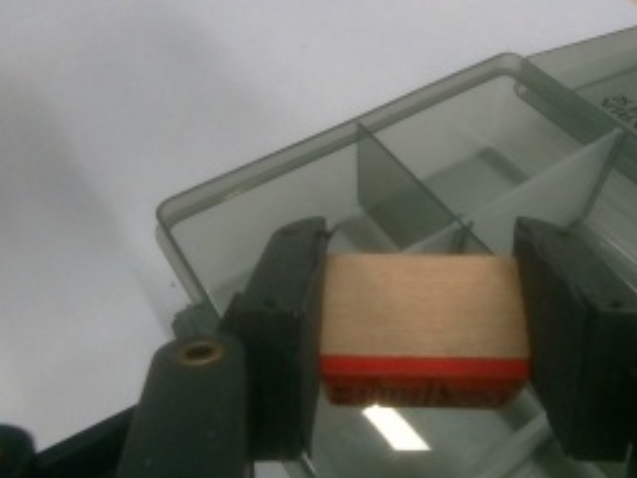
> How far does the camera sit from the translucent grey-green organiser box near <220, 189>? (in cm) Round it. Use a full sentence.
Along the camera's viewing axis, the translucent grey-green organiser box near <220, 189> is 15 cm out.
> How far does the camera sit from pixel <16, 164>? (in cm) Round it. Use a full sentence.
Along the camera's viewing axis, pixel <16, 164> is 23 cm out.
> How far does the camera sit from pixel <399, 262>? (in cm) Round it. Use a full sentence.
Along the camera's viewing axis, pixel <399, 262> is 9 cm out.
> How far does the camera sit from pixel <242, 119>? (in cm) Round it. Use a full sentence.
Along the camera's viewing axis, pixel <242, 119> is 23 cm out.
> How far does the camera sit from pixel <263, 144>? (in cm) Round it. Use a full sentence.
Along the camera's viewing axis, pixel <263, 144> is 22 cm out.
